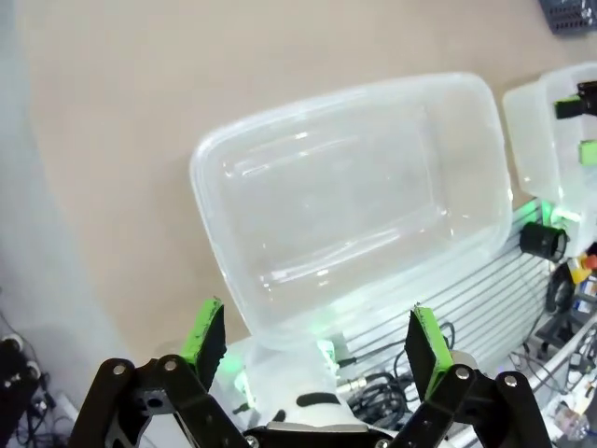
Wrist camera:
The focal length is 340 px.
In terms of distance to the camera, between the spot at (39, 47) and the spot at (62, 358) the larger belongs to the spot at (62, 358).
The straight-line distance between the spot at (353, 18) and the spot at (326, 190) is 22.5 centimetres.
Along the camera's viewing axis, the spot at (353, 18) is 36.6 centimetres out.
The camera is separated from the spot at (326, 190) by 39.8 centimetres.
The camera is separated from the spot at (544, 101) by 34.2 centimetres.
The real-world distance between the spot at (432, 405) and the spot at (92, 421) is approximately 9.7 centimetres.
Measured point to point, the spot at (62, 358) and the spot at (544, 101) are 173.5 centimetres apart.
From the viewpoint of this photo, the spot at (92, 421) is 7.1 centimetres away.
